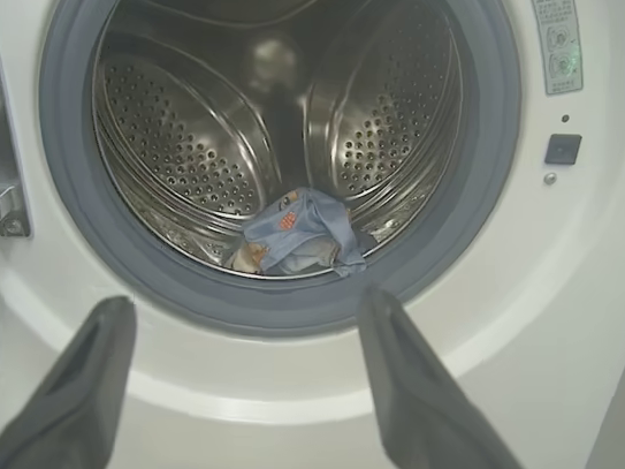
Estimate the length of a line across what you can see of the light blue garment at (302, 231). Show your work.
True span ≈ 10.8 cm
Opposite edges: (242, 230), (354, 232)
Span in pixels = √((354 - 242)² + (232 - 230)²) = 112 px
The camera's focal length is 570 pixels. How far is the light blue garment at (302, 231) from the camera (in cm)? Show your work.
Depth = focal length × true span / span in pixels = 570 × 10.8 / 112 = 55.0 cm
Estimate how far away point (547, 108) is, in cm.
40.2
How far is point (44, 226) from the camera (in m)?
0.44
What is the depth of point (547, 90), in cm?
39.6
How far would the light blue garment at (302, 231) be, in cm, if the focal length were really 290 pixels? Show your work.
Depth = focal length × true span / span in pixels = 290 × 10.8 / 112 = 28.0 cm
